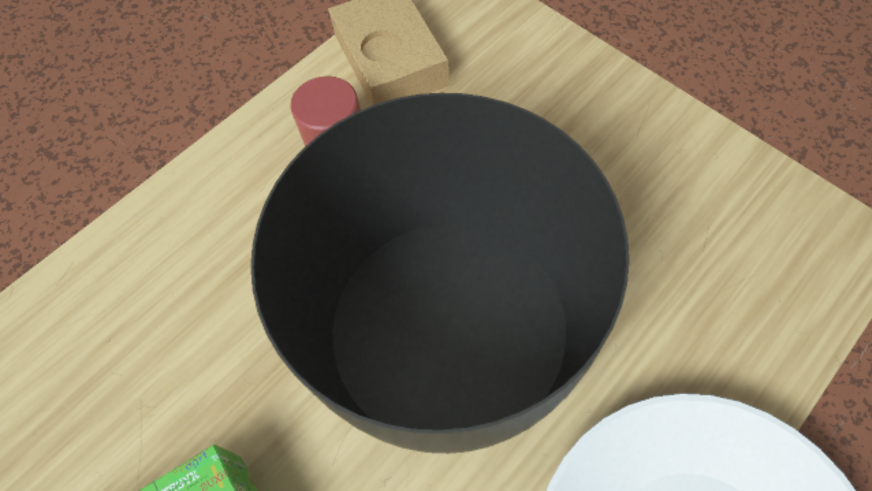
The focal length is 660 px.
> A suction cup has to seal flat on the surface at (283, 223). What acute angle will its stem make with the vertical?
89°
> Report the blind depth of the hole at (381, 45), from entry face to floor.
0.5 centimetres
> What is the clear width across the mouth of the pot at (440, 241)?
15.2 centimetres
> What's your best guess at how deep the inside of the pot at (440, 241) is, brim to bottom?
10.5 centimetres
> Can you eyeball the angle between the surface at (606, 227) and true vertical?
1°
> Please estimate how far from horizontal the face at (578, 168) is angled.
89°
